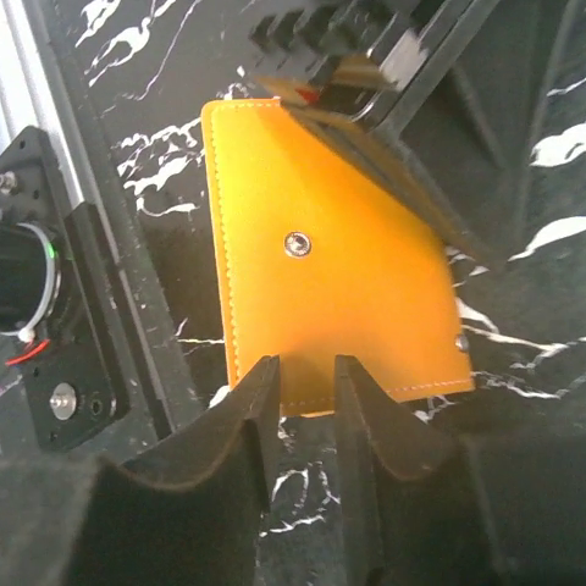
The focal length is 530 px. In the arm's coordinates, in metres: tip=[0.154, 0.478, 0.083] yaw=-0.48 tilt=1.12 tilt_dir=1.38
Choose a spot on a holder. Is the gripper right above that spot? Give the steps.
Holder: at (332, 281)
Where the gripper would land: (325, 367)
Offset right in the picture ≈ -0.001 m
Offset up in the picture ≈ 0.028 m
Picture right, in the arm's axes = (cos(yaw), sin(yaw)) = (cos(-0.48), sin(-0.48)) = (0.887, -0.462)
Picture up, in the arm's axes = (-sin(yaw), cos(yaw)) = (0.462, 0.887)
Move = offset right · picture right + offset up · picture up = -0.001 · (0.887, -0.462) + 0.028 · (0.462, 0.887) = (0.012, 0.025) m
Goal = tip + move = (0.154, 0.478) + (0.012, 0.025) = (0.166, 0.503) m
Length of the move = √(0.012² + 0.025²) = 0.028 m
Lined up (within 0.02 m)? 0.028 ≥ 0.02, so no
